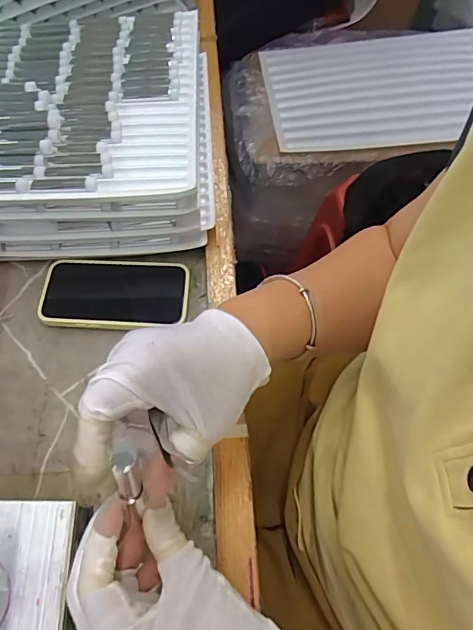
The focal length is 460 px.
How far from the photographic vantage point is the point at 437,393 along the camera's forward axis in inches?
9.86

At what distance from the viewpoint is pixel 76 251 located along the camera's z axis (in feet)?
1.52

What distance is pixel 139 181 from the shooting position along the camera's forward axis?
410 millimetres

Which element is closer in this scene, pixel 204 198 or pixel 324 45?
pixel 204 198

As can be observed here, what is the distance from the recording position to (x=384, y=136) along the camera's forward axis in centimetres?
90.1

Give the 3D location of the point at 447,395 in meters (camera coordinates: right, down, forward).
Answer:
(0.099, 0.038, 0.247)

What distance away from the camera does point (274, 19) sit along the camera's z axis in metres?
1.03

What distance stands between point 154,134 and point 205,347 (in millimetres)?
286

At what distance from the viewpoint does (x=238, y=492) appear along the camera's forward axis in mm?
363

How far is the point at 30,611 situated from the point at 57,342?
0.739 feet

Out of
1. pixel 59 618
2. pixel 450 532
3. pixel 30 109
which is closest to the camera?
pixel 450 532

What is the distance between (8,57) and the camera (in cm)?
50.1

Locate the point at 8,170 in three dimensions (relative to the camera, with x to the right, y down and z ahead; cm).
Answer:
(-21.9, -13.8, 39.8)

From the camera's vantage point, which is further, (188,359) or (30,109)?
(30,109)

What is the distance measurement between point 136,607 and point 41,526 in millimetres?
119

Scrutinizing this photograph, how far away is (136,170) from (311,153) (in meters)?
0.54

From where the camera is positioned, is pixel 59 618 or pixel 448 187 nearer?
pixel 448 187

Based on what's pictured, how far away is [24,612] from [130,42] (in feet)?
1.88

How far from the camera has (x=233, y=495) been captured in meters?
0.36

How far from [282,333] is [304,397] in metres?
0.17

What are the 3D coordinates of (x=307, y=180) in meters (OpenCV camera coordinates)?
(0.126, -0.255, 0.875)

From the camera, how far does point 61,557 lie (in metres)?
0.30

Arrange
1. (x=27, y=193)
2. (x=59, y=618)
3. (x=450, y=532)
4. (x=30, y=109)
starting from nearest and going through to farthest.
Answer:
(x=450, y=532) < (x=59, y=618) < (x=27, y=193) < (x=30, y=109)
